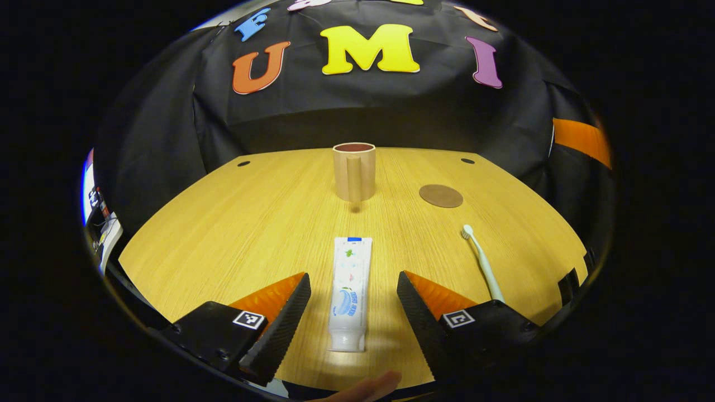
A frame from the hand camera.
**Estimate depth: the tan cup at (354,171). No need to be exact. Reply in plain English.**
The tan cup at (354,171) has a depth from the camera of 27 cm.

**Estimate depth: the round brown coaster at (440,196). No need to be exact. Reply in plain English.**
The round brown coaster at (440,196) has a depth from the camera of 33 cm.

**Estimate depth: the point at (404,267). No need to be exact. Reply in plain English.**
The point at (404,267) has a depth from the camera of 20 cm.

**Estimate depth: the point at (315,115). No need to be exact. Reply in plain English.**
The point at (315,115) has a depth from the camera of 55 cm.

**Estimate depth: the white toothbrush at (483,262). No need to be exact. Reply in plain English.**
The white toothbrush at (483,262) has a depth from the camera of 17 cm.

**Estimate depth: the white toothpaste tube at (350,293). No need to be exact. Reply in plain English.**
The white toothpaste tube at (350,293) has a depth from the camera of 16 cm.

